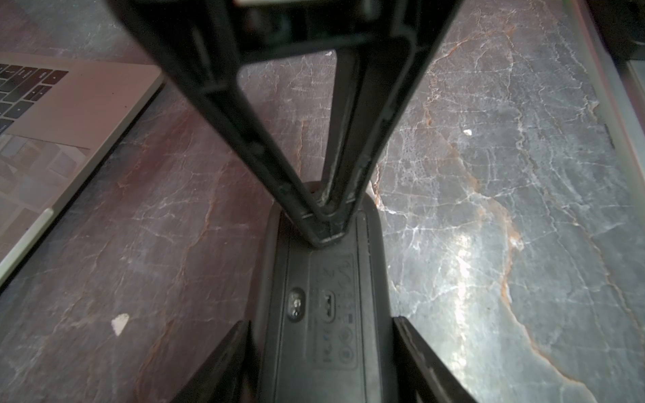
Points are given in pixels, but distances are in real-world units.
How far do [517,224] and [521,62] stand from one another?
5.03 inches

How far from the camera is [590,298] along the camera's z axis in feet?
0.322

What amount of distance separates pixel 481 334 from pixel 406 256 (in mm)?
40

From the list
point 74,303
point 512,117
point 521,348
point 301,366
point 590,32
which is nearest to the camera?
point 301,366

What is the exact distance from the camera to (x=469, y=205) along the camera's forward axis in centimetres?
12.1

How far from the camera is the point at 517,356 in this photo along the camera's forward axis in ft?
0.301

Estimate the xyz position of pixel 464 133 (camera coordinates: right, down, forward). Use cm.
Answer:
(8.8, -4.0, 14.3)

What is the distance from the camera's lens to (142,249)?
12.7cm

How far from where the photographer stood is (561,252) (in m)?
0.107

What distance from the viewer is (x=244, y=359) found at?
0.249 feet

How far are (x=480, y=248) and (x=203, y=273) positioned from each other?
0.453ft

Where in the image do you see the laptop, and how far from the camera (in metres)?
(86, 104), 0.180 metres

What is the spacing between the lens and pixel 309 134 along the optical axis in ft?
0.504

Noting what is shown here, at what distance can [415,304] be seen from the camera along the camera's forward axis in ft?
0.337

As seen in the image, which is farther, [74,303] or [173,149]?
[173,149]

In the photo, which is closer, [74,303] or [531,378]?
[531,378]

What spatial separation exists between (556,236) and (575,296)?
0.083 ft

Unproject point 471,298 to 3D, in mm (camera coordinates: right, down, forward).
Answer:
(66, 40, 102)
